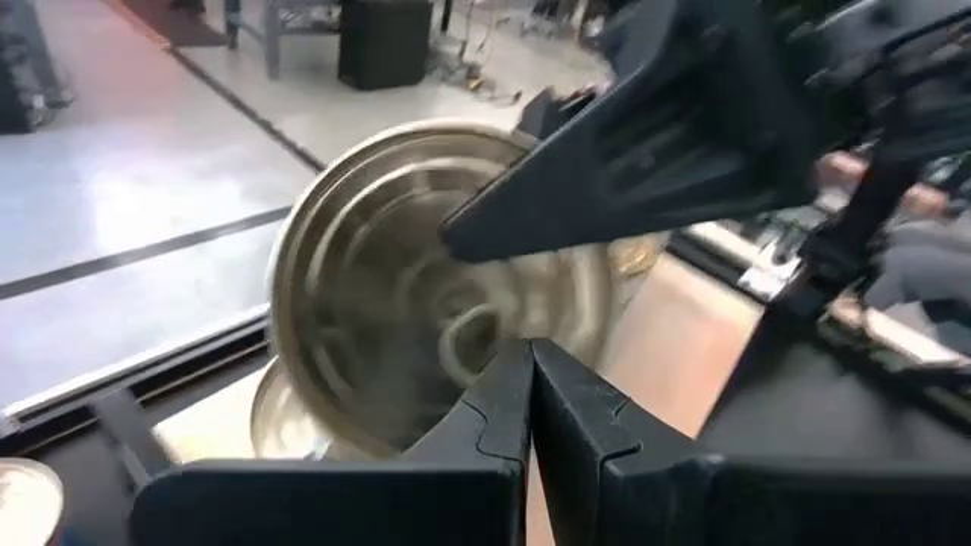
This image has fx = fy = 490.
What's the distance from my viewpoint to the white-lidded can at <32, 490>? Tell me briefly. Roughly 287 mm.
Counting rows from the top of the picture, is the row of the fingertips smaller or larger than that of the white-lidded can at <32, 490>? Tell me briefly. The row number is smaller for the fingertips.
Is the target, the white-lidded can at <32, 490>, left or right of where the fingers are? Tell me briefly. Left.
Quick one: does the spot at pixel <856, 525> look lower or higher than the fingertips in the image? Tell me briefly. In the image, the spot at pixel <856, 525> appears lower than the fingertips.
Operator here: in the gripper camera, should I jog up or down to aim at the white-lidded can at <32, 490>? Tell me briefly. Shift down.
